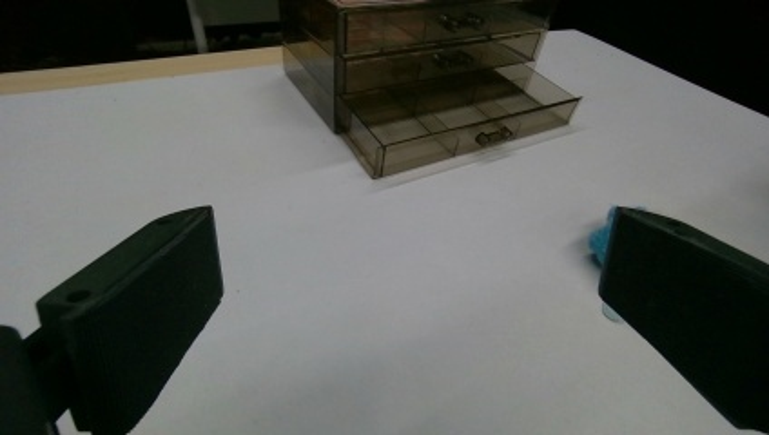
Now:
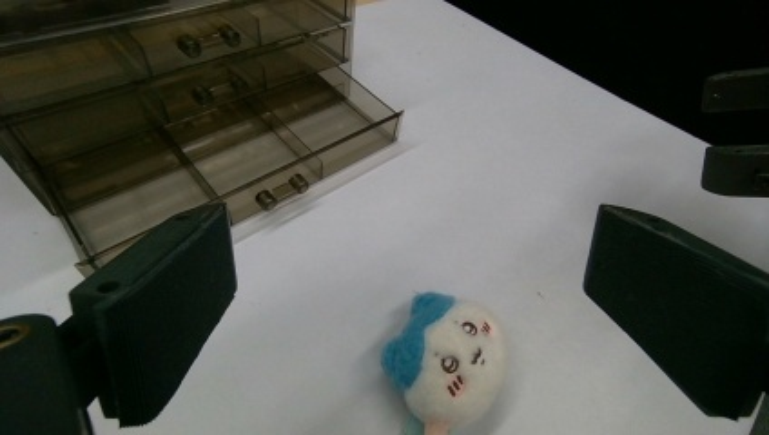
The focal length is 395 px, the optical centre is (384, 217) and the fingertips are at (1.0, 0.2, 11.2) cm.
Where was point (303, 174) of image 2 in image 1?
[509, 128]
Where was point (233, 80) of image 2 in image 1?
[464, 57]
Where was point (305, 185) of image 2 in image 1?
[508, 137]
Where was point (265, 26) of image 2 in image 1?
[493, 19]
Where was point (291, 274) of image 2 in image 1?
[503, 191]
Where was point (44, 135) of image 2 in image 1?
[354, 72]
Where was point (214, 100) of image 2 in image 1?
[451, 69]
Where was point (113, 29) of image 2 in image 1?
[417, 4]
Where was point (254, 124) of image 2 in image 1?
[460, 98]
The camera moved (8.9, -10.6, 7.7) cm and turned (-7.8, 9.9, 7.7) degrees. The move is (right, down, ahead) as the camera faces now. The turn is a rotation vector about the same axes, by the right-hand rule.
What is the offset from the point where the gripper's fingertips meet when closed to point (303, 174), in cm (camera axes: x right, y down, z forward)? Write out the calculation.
In image 1: (509, 128)
Lens distortion: small
Without the rotation = (509, 128) rotated by (7.8, -9.9, -7.7) degrees = (424, 62)
Disparity in x = 424 - 303 = 121 px
Pixels from centre = 424 - 384 = 40 px
Depth = (focal length * move right - pixels from centre * move ahead) / disparity = (395 * 8.9 - 40 * 7.7) / 121 = (3515.5 - 308) / 121 = 3207.5 / 121 = 26.5 cm
Right of the camera = (x - centre x) * depth / focal length = (303 - 384) * 26.5 / 395 = -5.4 cm
Down from the camera = (y - centre y) * depth / focal length = (174 - 217) * 26.5 / 395 = -2.9 cm
Offset = (right, down, depth) - fingertips = (-5.4, -2.9, 26.5) - (1.0, 0.2, 11.2) = (-6.4, -3.1, 15.3) cm
If I closed now, would that point be between the fingertips? no
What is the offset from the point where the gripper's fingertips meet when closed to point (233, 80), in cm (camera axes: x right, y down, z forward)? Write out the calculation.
In image 1: (464, 57)
Lens distortion: small
Without the rotation = (464, 57) rotated by (7.8, -9.9, -7.7) degrees = (371, -12)
Disparity in x = 371 - 233 = 138 px
Pixels from centre = 371 - 384 = -13 px
Depth = (focal length * move right - pixels from centre * move ahead) / disparity = (395 * 8.9 - (-13) * 7.7) / 138 = (3515.5 - (-100.1)) / 138 = 3615.6 / 138 = 26.2 cm
Right of the camera = (x - centre x) * depth / focal length = (233 - 384) * 26.2 / 395 = -10.0 cm
Down from the camera = (y - centre y) * depth / focal length = (80 - 217) * 26.2 / 395 = -9.1 cm
Offset = (right, down, depth) - fingertips = (-10.0, -9.1, 26.2) - (1.0, 0.2, 11.2) = (-11.0, -9.3, 15.0) cm
If I closed now, would that point be between the fingertips? no
